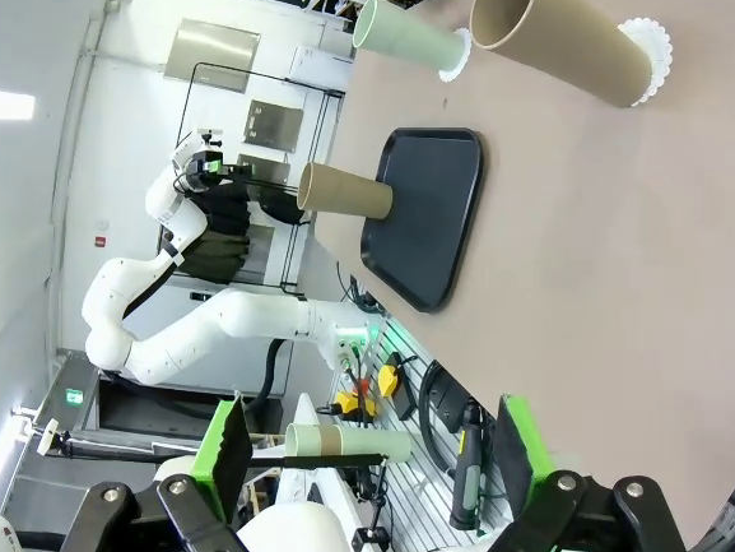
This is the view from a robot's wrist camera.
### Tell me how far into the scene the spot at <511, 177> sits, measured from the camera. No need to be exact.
The spot at <511, 177> sits about 21 in away.

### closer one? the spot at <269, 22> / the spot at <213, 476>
Should be the spot at <213, 476>.

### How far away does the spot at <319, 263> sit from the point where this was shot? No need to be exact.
168 in.

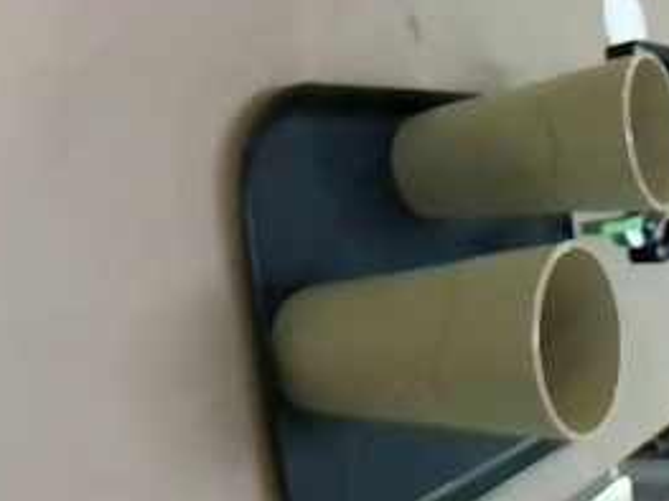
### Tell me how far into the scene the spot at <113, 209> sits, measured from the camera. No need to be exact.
The spot at <113, 209> sits about 16 in away.

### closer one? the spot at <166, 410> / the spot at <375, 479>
Should be the spot at <166, 410>.

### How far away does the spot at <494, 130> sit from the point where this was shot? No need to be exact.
20 in.

